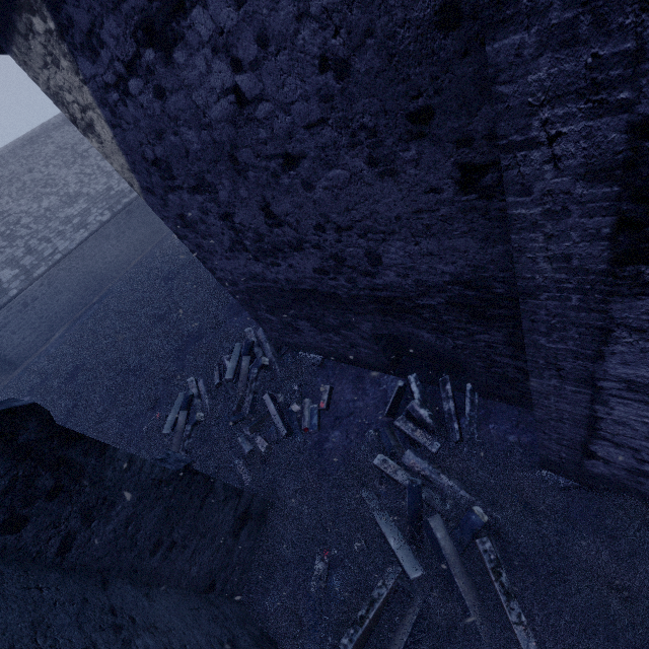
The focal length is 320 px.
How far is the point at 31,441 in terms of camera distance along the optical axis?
9.41ft

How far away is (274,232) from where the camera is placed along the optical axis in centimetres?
434

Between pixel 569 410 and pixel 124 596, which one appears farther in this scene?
pixel 124 596

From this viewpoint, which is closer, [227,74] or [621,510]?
[227,74]

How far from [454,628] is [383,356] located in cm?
354

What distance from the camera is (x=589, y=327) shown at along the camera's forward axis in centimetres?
203

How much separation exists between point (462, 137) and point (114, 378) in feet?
42.3

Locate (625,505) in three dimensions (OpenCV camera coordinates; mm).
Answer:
(3178, 1913, 3430)

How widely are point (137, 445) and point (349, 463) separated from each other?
5855 mm

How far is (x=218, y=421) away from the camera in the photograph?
290 inches

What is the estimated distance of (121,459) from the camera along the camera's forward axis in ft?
11.4

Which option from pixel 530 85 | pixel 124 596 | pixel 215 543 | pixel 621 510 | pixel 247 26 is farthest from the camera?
pixel 215 543

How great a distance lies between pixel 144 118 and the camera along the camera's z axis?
389cm

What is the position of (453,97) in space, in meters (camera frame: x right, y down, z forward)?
(0.83, -1.46, 2.08)

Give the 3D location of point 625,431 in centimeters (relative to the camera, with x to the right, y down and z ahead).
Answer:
(245, 87, 264)

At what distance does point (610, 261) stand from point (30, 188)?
29.5 meters

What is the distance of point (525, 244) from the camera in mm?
1829

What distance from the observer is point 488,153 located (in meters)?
2.25

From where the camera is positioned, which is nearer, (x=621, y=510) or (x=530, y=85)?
(x=530, y=85)

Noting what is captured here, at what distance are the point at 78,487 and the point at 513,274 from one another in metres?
4.57

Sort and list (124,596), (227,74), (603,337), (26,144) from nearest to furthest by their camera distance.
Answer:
1. (603,337)
2. (227,74)
3. (124,596)
4. (26,144)

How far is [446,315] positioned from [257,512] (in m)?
4.10

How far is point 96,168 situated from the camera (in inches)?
881
